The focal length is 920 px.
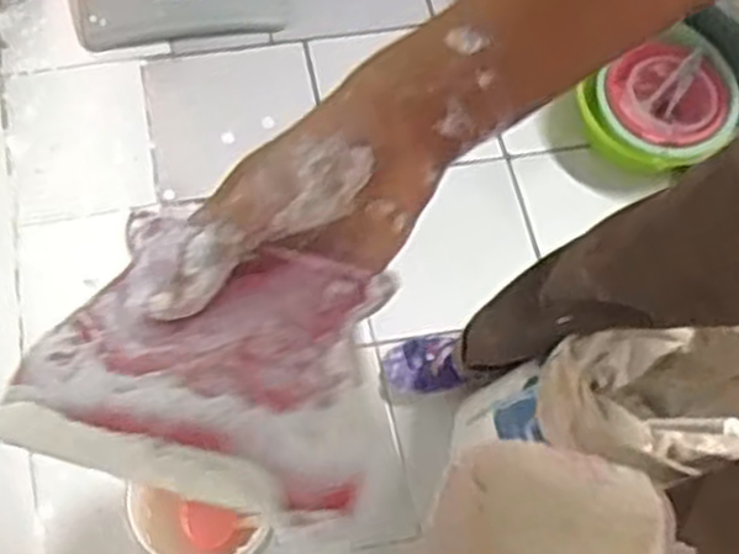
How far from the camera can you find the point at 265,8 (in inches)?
64.98

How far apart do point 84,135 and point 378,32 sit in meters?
0.577

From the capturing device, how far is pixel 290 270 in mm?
346

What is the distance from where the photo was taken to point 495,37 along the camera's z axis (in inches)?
14.81

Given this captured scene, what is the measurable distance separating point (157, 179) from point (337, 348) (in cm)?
126.6

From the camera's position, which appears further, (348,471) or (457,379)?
(457,379)

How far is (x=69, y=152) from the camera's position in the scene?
4.925 ft

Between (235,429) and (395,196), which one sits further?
(395,196)

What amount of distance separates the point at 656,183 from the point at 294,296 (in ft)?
4.353

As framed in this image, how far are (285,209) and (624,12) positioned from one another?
17.3cm

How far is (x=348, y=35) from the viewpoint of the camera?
1703mm

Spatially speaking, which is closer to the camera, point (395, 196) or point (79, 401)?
point (79, 401)

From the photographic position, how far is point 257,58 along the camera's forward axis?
5.372ft

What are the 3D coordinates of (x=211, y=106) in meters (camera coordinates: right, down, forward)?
(-0.273, -0.295, 1.586)

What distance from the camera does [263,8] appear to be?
5.410ft

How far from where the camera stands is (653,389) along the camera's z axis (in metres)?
1.197

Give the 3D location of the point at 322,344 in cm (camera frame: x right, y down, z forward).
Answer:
(-1.7, 2.4, 32.8)

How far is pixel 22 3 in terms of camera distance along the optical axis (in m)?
1.603

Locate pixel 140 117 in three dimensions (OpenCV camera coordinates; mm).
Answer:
(-391, -271, 1552)

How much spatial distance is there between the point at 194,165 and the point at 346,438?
4.250ft

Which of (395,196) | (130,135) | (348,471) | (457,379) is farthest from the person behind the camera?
(130,135)

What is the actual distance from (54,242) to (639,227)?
91.6 centimetres

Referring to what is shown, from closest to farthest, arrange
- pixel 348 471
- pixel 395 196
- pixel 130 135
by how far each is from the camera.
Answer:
1. pixel 348 471
2. pixel 395 196
3. pixel 130 135
